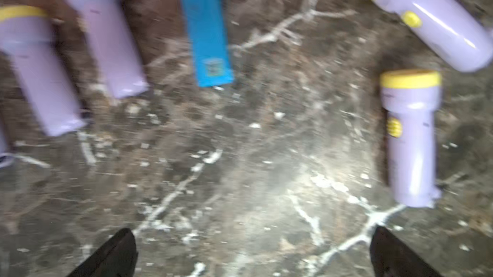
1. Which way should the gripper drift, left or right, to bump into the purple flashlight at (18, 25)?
left
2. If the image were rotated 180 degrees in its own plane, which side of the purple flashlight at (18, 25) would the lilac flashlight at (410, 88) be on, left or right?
left
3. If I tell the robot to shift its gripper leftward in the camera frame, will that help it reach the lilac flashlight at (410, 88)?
no
